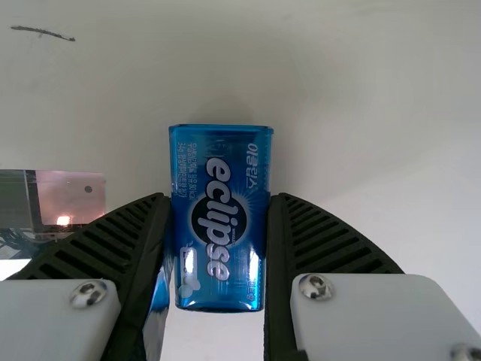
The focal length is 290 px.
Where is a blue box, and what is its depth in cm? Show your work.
Position in the image: (219, 162)
Edge pixels: (220, 125), (220, 310)
Size in the image = 310 - 125 = 185 px
Physical size: about 7.2 cm
Depth = focal length * physical size / size in the image = 290 * 7.2 / 185 = 11.3 cm
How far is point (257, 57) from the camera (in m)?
0.121
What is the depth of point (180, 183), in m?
0.110
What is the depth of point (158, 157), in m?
0.126
